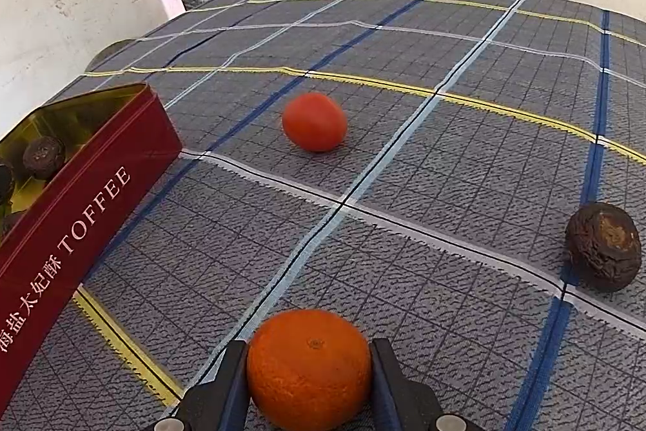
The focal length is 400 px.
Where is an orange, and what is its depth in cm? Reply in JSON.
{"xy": [309, 360], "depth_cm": 10.2}
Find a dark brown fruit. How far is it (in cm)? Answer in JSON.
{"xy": [602, 241], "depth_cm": 11.2}
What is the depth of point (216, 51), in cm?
37.4
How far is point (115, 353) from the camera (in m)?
0.154
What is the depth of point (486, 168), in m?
0.176
